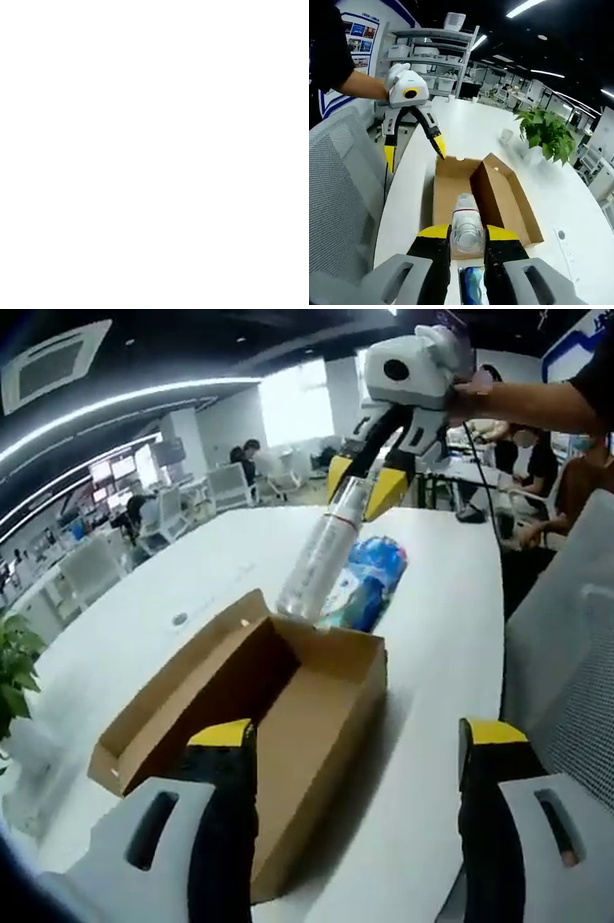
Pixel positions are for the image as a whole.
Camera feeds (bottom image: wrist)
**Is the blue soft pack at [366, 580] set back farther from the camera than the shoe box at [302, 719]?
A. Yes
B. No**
A

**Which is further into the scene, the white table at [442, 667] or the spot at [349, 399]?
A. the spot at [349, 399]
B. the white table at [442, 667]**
A

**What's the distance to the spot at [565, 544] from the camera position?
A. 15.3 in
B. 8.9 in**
B

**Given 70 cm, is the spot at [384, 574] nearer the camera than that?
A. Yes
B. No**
A

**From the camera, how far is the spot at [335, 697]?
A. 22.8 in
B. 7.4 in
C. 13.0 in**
C

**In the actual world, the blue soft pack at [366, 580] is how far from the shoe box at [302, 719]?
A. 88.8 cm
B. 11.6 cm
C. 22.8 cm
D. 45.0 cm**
C

